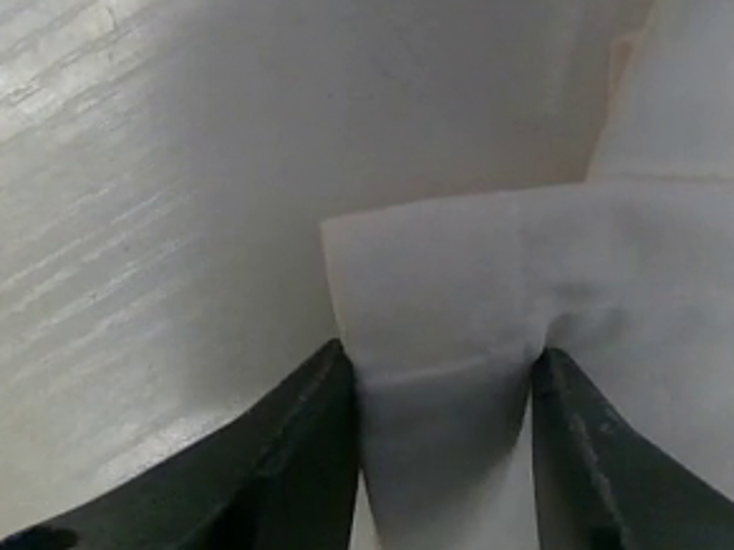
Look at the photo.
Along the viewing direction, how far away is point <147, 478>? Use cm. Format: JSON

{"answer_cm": 9.6}

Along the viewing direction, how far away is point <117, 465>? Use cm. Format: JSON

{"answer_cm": 15.9}

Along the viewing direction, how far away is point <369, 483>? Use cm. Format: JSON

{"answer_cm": 14.7}

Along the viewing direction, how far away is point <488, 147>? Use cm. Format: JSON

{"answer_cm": 14.1}

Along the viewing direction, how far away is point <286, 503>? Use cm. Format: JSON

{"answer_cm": 8.8}

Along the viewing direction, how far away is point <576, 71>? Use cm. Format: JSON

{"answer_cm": 13.9}

